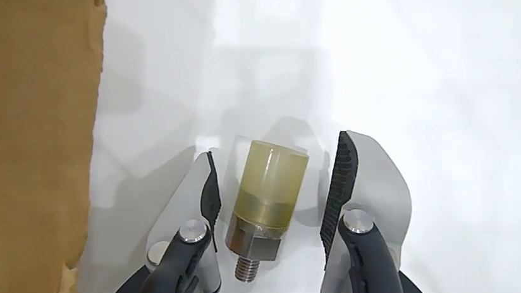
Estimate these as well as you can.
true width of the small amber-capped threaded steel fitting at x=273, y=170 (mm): 23
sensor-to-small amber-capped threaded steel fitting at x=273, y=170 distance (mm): 115
